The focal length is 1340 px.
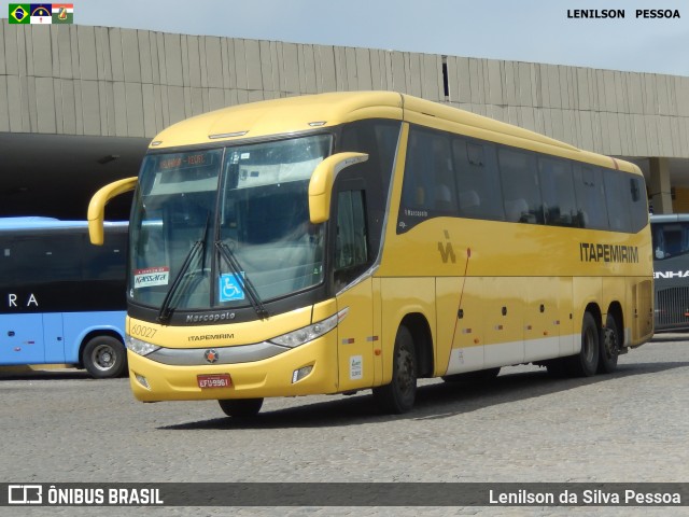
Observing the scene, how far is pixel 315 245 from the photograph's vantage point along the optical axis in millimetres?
13711

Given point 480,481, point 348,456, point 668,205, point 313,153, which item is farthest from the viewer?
point 668,205

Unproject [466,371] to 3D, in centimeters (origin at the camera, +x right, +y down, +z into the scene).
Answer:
(152, 140, 1673)

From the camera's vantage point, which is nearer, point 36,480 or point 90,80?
point 36,480

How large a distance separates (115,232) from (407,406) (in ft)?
48.2

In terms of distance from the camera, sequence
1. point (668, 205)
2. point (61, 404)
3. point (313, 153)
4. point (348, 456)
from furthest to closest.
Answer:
point (668, 205) → point (61, 404) → point (313, 153) → point (348, 456)

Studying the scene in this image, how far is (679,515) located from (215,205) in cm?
748

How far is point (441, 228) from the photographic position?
1619cm

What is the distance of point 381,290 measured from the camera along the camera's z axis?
48.0ft

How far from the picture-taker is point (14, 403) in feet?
67.9

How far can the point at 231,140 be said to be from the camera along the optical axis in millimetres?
14430

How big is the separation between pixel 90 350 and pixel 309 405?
1168 cm

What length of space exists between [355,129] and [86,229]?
1502 cm

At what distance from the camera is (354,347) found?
14.0 meters

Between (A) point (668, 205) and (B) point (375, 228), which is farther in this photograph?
(A) point (668, 205)

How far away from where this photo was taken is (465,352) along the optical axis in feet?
54.9

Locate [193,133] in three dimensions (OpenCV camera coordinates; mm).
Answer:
(-1676, -1390, 14898)

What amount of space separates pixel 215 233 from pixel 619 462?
555 cm

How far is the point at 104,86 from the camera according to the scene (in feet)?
132

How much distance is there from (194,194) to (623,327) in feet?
35.8

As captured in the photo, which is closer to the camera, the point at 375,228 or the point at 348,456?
the point at 348,456

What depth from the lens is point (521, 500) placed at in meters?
8.46

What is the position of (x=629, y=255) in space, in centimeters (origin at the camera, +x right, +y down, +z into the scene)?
(502, -5, 2370)
